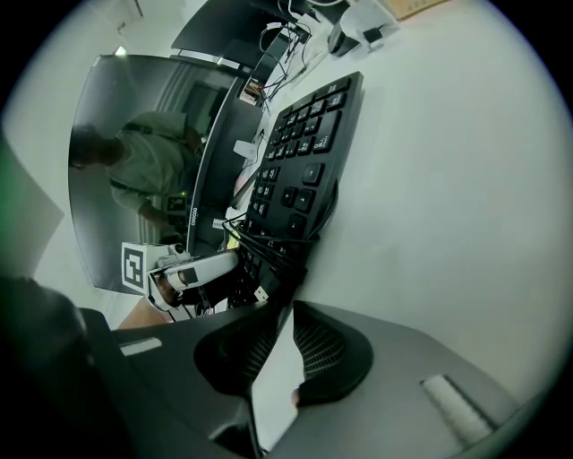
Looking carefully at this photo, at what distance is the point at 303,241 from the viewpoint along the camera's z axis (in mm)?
102

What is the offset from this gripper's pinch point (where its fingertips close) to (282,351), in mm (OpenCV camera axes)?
(2, 74, 10)

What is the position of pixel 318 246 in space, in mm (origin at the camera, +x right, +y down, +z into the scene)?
(24, 11, 101)

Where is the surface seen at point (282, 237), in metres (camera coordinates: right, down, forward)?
(-0.004, 0.004, 0.113)

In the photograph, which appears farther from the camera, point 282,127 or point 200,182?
point 200,182

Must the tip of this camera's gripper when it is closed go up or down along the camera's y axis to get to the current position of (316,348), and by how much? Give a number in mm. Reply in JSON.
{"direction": "down", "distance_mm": 21}

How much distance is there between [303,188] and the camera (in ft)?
0.341

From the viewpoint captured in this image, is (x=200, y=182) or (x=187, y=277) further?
(x=200, y=182)

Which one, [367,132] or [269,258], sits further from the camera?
[269,258]

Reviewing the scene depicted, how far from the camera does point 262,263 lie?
0.127 m

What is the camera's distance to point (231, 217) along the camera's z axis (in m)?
0.328

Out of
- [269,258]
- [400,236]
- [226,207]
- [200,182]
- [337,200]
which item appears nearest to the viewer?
[400,236]

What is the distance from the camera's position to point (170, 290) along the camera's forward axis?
5.50 inches

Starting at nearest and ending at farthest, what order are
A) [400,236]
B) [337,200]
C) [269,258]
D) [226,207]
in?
[400,236], [337,200], [269,258], [226,207]

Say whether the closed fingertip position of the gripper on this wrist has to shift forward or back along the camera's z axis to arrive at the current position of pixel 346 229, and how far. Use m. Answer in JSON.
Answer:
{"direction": "back", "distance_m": 0.023}

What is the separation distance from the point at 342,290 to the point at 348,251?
0.026 meters

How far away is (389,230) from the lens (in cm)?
6.1

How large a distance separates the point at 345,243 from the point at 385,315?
0.157 feet

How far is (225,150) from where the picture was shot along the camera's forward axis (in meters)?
0.295

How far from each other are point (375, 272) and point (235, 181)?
39.8cm

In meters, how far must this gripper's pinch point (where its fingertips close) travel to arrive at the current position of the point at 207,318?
0.059

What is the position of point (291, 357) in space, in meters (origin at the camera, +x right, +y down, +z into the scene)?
(0.004, 0.123, 0.105)

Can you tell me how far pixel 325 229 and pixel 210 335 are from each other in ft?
0.305

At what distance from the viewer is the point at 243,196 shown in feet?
0.992

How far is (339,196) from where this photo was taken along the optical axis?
9.0 cm

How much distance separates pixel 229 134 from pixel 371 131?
338 millimetres

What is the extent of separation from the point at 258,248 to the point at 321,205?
0.227 feet
